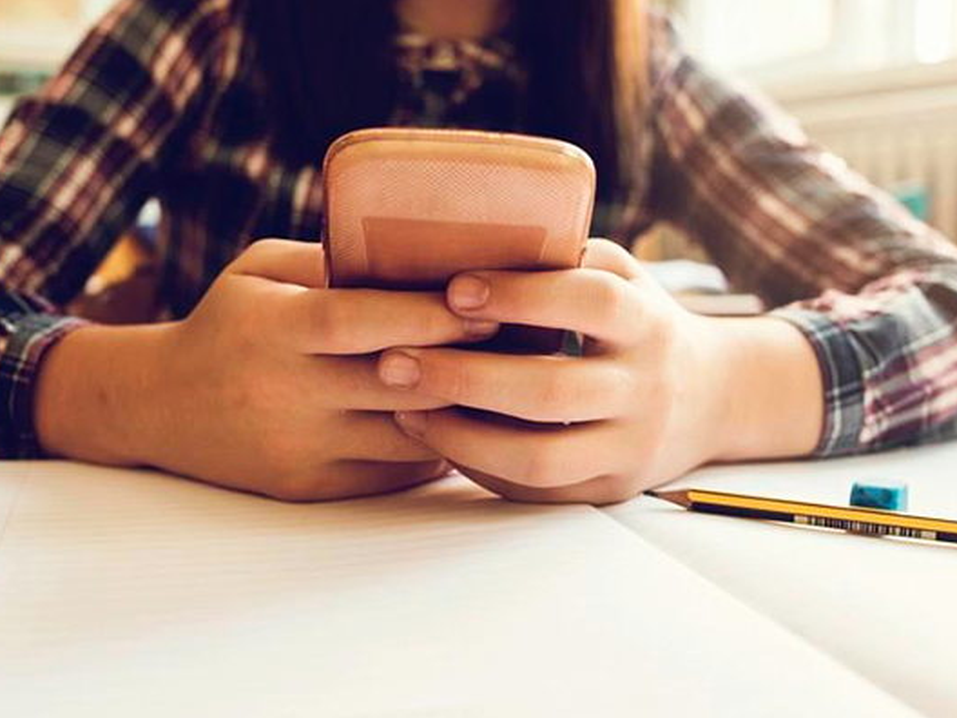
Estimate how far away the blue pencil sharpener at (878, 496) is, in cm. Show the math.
Edge pixels: (850, 492), (908, 498)
True size ≈ 2.3 cm
Size in the image = √((908 − 850)² + (498 − 492)²) = 58 px
Focal length ≈ 1070 px
Distance from the camera = focal length × true size / size in the image = 1070 × 2.3 / 58 = 42.4 cm
